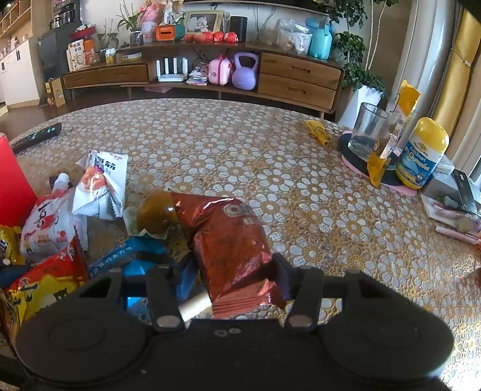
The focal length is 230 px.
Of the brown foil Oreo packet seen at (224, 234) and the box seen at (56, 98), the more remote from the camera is the box.
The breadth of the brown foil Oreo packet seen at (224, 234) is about 4 cm.
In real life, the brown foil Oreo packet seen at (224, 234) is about 7 cm long.
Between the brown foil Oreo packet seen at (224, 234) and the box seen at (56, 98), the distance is 264 cm.
